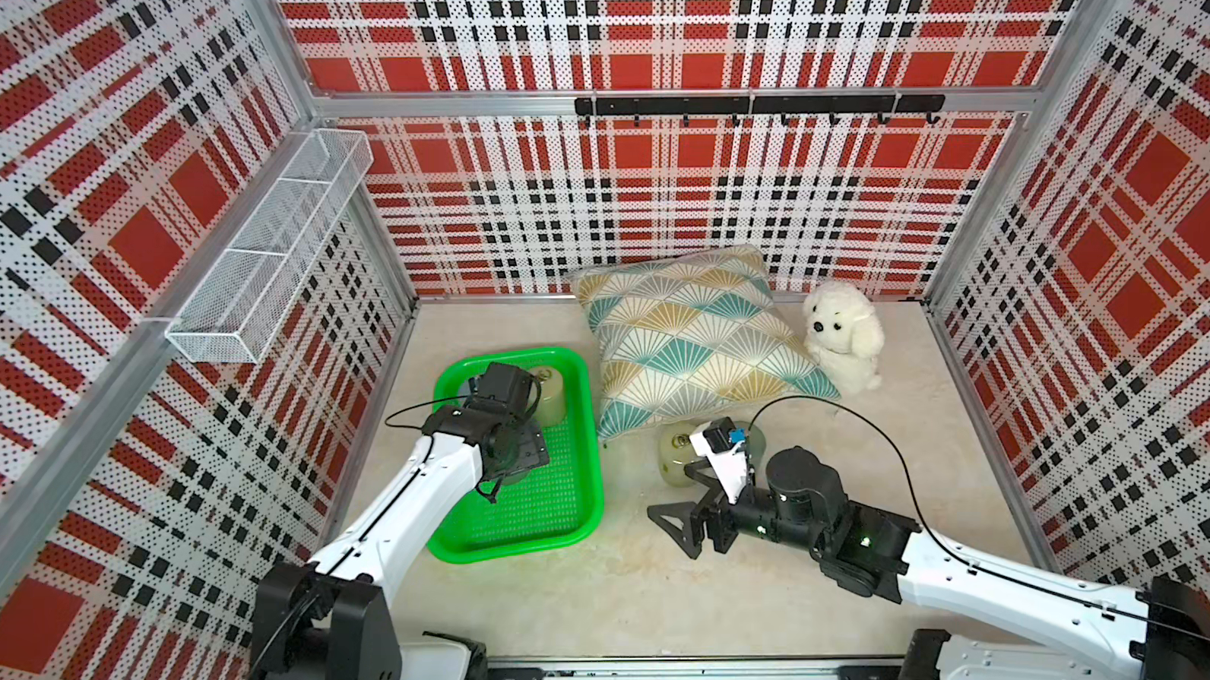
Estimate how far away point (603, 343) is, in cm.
99.1
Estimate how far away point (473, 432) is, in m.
0.587
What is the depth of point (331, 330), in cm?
100.3
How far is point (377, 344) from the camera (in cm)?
117.2
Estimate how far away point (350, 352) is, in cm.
106.1
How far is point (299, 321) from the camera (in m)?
0.910
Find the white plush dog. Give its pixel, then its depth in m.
(844, 330), 0.937 m
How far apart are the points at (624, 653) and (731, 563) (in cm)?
20.6
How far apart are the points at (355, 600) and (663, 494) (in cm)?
59.4
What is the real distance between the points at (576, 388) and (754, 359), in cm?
31.8
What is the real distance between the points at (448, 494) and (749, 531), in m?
0.333
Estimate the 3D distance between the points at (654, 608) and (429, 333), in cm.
73.0
